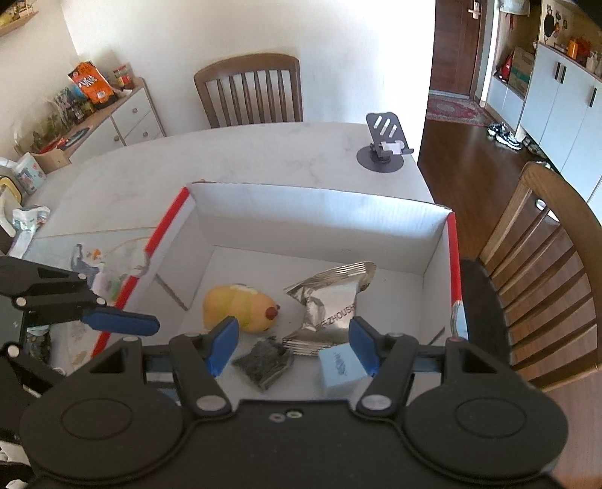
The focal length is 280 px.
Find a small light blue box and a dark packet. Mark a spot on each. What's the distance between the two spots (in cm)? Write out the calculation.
Small light blue box: at (340, 366), depth ≈ 19.4 cm
Dark packet: at (265, 362), depth ≈ 24.0 cm
Gap across the image ≈ 6.2 cm
Depth gap = 24.0 - 19.4 = 4.6 cm
Straight-line distance = √(gap across the image² + depth gap²) = √(6.2² + 4.6²) = 7.7 cm
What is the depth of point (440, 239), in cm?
25.2
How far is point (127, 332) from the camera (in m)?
0.17
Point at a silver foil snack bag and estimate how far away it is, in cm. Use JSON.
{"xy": [331, 300], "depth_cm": 25.8}
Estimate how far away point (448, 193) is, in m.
1.44
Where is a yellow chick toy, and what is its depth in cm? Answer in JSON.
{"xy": [238, 308], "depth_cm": 26.4}
